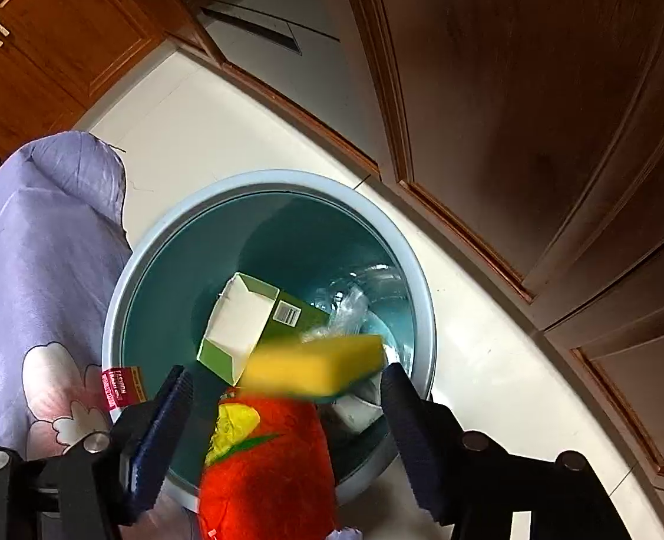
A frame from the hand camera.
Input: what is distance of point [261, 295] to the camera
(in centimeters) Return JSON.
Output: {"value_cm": 32.3}
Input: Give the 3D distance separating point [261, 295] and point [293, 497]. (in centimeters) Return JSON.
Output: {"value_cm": 19.6}
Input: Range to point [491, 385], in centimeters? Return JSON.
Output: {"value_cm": 54.1}
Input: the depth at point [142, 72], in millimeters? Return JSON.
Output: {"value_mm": 1105}
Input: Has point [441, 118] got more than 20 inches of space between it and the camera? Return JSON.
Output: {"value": false}
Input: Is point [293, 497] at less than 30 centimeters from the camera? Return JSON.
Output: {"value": true}
